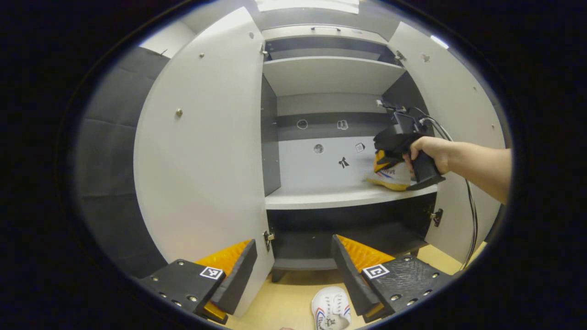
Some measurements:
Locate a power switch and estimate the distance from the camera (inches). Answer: No power switch in view, so I can't say.
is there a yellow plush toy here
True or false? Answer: False
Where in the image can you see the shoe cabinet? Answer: (330, 74)
